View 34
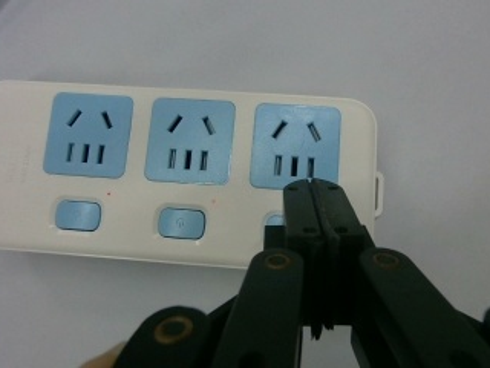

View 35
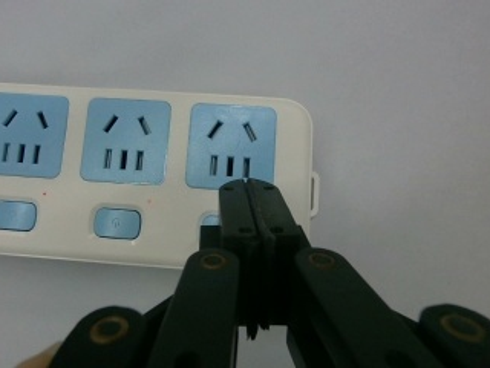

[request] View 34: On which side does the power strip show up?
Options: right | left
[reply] left
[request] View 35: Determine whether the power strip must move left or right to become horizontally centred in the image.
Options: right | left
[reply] right
